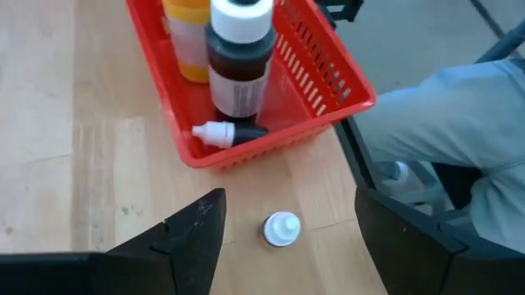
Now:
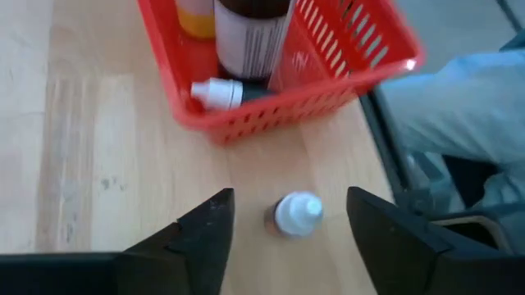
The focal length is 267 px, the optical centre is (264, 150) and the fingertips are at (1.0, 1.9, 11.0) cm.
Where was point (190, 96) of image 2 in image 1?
[191, 136]
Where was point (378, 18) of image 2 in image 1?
[341, 65]
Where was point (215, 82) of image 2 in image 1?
[211, 124]
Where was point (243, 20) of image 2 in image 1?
[231, 79]
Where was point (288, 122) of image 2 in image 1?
[273, 150]
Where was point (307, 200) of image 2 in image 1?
[286, 218]
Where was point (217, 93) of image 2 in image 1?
[213, 132]
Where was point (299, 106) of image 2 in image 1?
[282, 141]
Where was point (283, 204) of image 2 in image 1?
[269, 222]
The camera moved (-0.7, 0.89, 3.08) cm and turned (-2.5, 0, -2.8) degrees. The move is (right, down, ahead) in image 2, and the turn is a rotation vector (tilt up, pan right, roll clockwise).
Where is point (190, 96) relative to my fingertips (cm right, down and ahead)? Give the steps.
In image 1: (191, 136)
Lens distortion: small
Corrected for the turn = (191, 136) rotated by (2.5, 0, 2.8) degrees = (192, 121)
Shift in y = 121 − 96 = 25 px
Pixels from centre = 121 − 150 = -29 px
Depth = (focal length × move down − pixels from centre × move ahead) / shift = (267 × 0.89 − (-29) × 3.08) / 25 = (237.63 − (-89.32)) / 25 = 326.95 / 25 = 13.1 cm
Right of the camera = (x − centre x) × depth / focal length = (190 − 264) × 13.1 / 267 = -3.6 cm
Down from the camera = (y − centre y) × depth / focal length = (96 − 150) × 13.1 / 267 = -2.6 cm
Offset = (right, down, depth) − fingertips = (-3.6, -2.6, 13.1) − (1.0, 1.9, 11.0) = (-4.6, -4.5, 2.1) cm
Between the fingers? no
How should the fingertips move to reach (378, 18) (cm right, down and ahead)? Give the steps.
In image 1: (341, 65)
Lens distortion: small
Corrected for the turn = (341, 65) rotated by (2.5, 0, 2.8) degrees = (347, 56)
Shift in y = 56 − 18 = 38 px
Pixels from centre = 56 − 150 = -94 px
Depth = (focal length × move down − pixels from centre × move ahead) / shift = (267 × 0.89 − (-94) × 3.08) / 38 = (237.63 − (-289.52)) / 38 = 527.15 / 38 = 13.9 cm
Right of the camera = (x − centre x) × depth / focal length = (378 − 264) × 13.9 / 267 = 5.9 cm
Down from the camera = (y − centre y) × depth / focal length = (18 − 150) × 13.9 / 267 = -6.9 cm
Offset = (right, down, depth) − fingertips = (5.9, -6.9, 13.9) − (1.0, 1.9, 11.0) = (4.9, -8.8, 2.9) cm
Between the fingers? no
